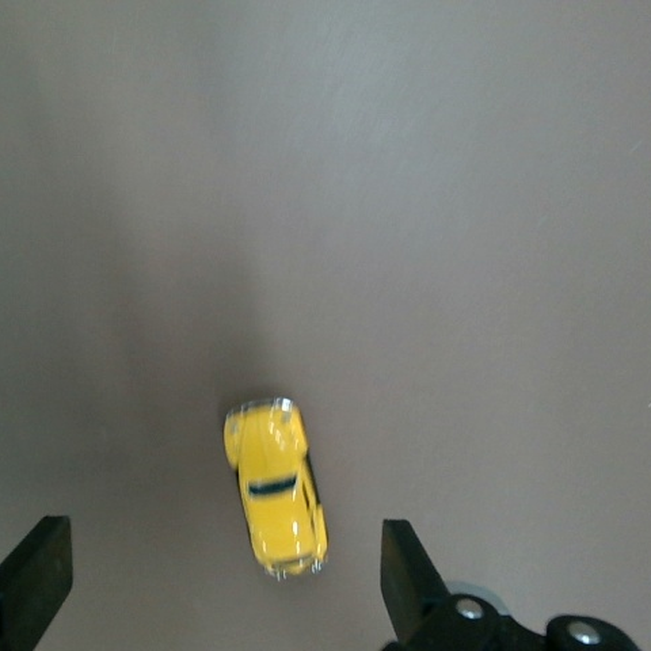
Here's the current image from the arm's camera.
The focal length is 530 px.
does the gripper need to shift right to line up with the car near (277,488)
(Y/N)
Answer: Y
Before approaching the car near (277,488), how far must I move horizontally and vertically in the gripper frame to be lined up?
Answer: 19 mm right and 34 mm down
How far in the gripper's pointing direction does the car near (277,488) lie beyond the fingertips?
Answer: About 120 mm
